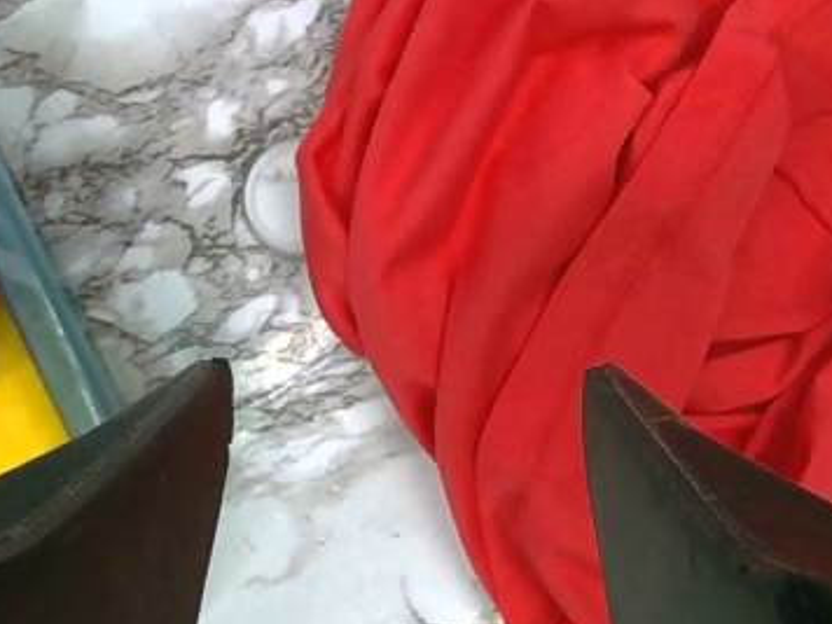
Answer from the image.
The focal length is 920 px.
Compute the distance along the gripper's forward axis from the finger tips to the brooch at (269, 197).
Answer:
15 centimetres
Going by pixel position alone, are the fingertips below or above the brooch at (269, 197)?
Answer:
below
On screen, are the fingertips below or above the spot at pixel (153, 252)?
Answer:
below
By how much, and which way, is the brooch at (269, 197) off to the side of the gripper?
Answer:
left 6 centimetres
